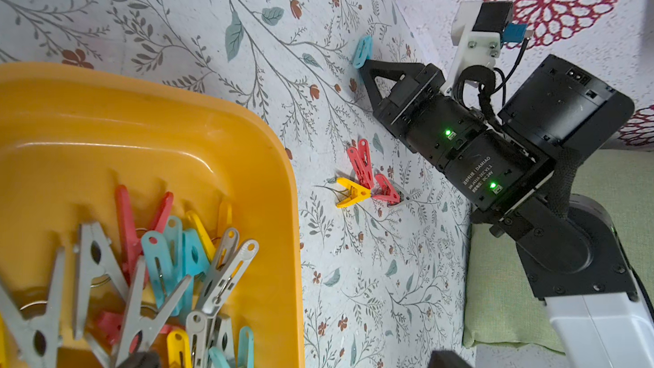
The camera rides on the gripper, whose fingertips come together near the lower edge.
Measured along the approach axis, the fingertips are short of the grey clothespin at (34,332) by 3.6 centimetres.
Lining my fingers up with the grey clothespin at (34,332) takes a sideways move of 12.4 centimetres to the left.
